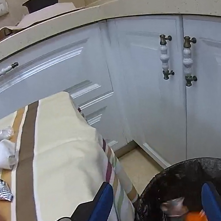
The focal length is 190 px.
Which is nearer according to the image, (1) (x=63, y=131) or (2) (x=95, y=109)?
(1) (x=63, y=131)

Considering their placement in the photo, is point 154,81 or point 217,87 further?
point 154,81

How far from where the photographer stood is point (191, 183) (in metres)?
0.365

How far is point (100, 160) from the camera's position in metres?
0.236

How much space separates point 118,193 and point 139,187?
640 mm

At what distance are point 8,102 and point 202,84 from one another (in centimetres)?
64.3

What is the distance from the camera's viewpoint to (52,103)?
38.7cm

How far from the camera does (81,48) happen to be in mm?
696

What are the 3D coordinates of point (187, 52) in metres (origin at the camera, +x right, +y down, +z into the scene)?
(0.153, -0.126, 0.357)

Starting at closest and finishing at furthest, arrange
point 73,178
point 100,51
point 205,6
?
point 73,178, point 205,6, point 100,51

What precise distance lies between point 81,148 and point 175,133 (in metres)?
0.430

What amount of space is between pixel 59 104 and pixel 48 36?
37.0cm

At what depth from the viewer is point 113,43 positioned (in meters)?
0.715

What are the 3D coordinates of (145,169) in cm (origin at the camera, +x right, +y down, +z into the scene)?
(17.2, 30.1, 91.0)

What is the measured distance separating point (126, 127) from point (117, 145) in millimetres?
111

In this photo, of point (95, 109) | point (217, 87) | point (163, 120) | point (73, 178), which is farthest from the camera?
point (95, 109)

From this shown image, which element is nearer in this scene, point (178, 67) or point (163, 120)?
point (178, 67)

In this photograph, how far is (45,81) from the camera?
683 millimetres

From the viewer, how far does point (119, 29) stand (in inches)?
24.71

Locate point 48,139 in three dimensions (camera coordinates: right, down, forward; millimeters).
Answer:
(-94, 39, 270)

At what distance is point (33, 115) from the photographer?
0.362 meters

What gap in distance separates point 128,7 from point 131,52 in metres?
0.176

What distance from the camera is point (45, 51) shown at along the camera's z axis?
2.101ft
